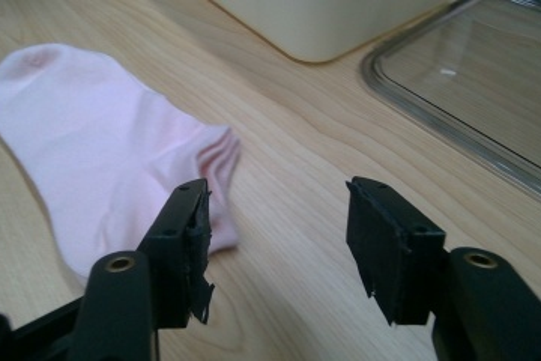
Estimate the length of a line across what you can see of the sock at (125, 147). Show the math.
True size ~ 8.7 cm
Opposite edges: (40, 194), (188, 114)
Apparent size = sqrt((188 - 40)**2 + (194 - 114)**2) = 168 px
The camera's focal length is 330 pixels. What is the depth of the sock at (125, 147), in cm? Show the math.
Depth = focal length * true size / apparent size = 330 * 8.7 / 168 = 17.1 cm
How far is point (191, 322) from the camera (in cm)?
13.0
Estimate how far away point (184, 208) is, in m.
0.083
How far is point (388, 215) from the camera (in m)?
0.075
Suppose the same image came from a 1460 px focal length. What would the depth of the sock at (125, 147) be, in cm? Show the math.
Depth = focal length * true size / apparent size = 1460 * 8.7 / 168 = 75.6 cm
